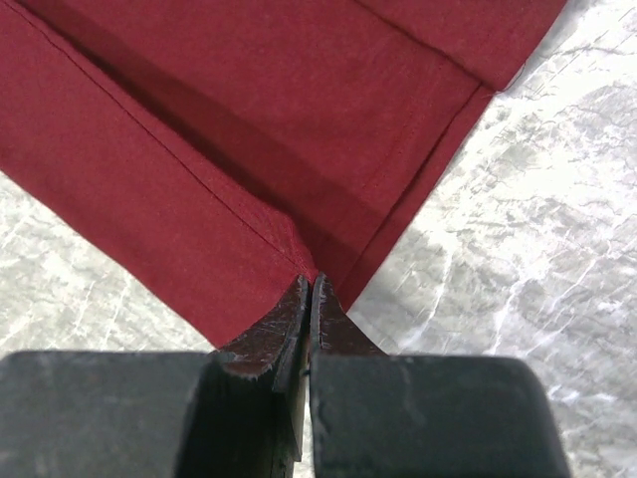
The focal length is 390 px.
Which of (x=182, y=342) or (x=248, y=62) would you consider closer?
(x=248, y=62)

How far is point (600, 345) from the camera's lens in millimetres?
183

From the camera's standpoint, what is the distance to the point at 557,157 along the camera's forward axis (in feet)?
0.593

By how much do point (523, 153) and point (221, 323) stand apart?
17.8cm

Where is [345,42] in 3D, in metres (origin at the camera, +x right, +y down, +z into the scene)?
(0.010, -0.097, 0.194)

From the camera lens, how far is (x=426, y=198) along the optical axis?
0.196 m

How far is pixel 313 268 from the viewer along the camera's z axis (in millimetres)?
200

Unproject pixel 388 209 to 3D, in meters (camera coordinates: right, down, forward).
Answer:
(0.031, -0.014, 0.197)

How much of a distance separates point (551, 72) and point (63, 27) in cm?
27.1

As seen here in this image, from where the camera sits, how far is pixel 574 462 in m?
0.190

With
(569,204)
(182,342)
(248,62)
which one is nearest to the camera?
(569,204)

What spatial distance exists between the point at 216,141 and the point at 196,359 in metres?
0.200

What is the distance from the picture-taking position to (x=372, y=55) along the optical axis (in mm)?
192

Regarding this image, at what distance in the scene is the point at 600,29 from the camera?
173mm

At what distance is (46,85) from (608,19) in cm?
29.7

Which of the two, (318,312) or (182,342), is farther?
(182,342)

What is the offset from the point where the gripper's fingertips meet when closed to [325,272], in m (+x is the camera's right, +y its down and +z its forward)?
(0.005, 0.000, 0.059)

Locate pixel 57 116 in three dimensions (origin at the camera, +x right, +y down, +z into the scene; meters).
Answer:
(-0.160, -0.072, 0.229)

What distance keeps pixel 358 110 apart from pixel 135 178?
13.0 centimetres

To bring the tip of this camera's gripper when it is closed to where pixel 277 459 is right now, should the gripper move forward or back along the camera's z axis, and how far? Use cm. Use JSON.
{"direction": "back", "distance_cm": 8.0}

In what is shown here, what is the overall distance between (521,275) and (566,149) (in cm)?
6.2

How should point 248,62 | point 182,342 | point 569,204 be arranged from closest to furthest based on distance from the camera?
point 569,204 → point 248,62 → point 182,342

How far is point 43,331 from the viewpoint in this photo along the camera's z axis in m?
0.258

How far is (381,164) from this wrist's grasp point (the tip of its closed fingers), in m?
0.079

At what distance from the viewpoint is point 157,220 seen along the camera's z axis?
0.715 ft

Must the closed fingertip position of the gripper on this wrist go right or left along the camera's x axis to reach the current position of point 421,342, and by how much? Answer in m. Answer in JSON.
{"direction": "right", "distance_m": 0.054}
